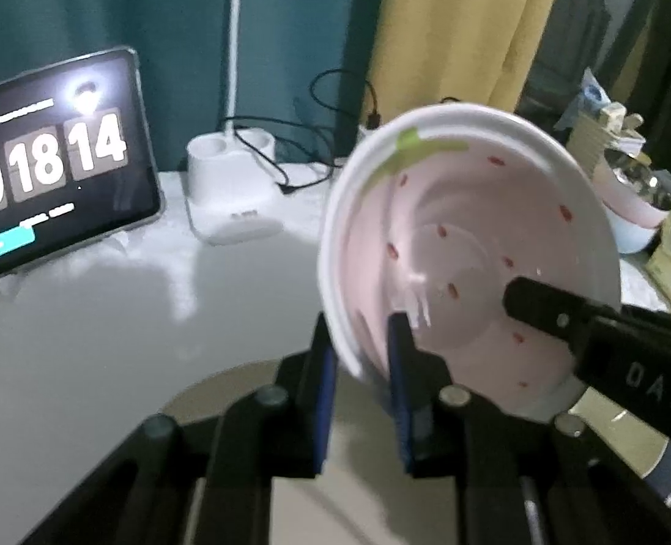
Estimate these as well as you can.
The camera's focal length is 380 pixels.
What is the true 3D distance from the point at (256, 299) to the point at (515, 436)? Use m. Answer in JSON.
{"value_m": 0.263}
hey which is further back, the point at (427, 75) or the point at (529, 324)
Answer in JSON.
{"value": "point at (427, 75)"}
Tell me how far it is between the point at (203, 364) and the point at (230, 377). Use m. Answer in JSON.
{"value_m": 0.057}
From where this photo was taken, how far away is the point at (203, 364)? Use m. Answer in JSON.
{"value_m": 0.261}
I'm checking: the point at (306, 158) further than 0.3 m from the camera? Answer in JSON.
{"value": true}
